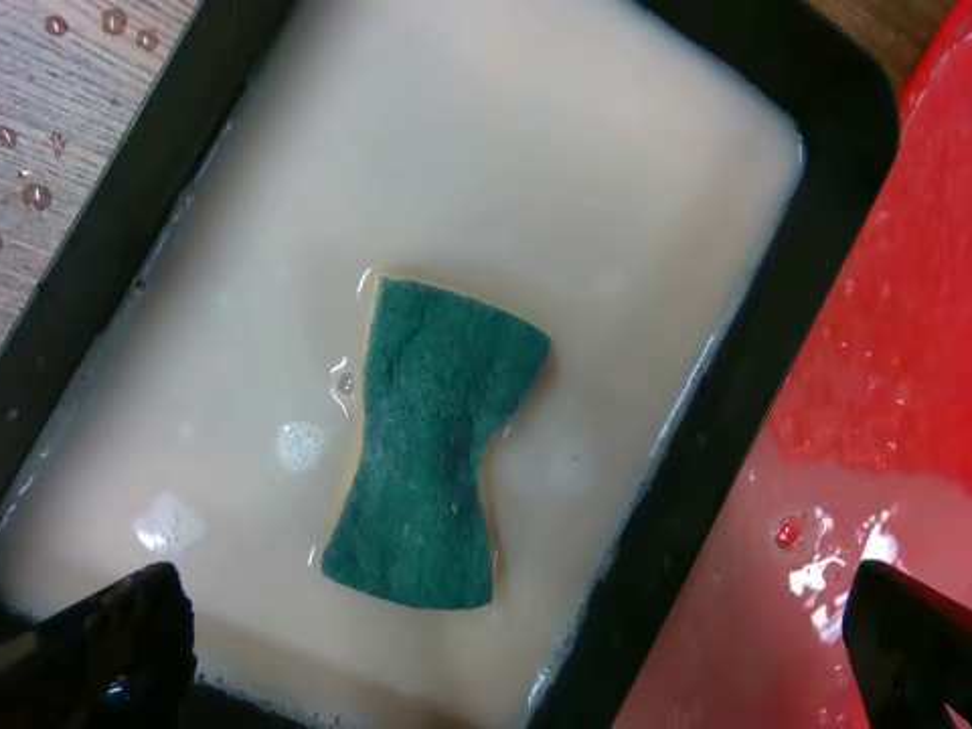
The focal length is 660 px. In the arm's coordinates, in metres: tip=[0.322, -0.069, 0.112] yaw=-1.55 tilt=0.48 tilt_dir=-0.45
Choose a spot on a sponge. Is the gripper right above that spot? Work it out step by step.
Sponge: pixel (434, 444)
Spot straight below the gripper: (436, 466)
Gap right in the picture: about -0.001 m
Gap up in the picture: about 0.007 m
Picture right, in the arm's axes = (cos(yaw), sin(yaw)) = (cos(-1.55), sin(-1.55)) = (0.021, -1.000)
Picture up, in the arm's axes = (-sin(yaw), cos(yaw)) = (1.000, 0.021)
Move = gap right * picture right + gap up * picture up = -0.001 * (0.021, -1.000) + 0.007 * (1.000, 0.021) = (0.007, 0.001) m
Target = tip + move = (0.322, -0.069) + (0.007, 0.001) = (0.329, -0.068) m
Length of the move = sqrt(0.007^2 + 0.001^2) = 0.007 m
Lined up (within 0.02 m)? 0.007 < 0.02, so yes
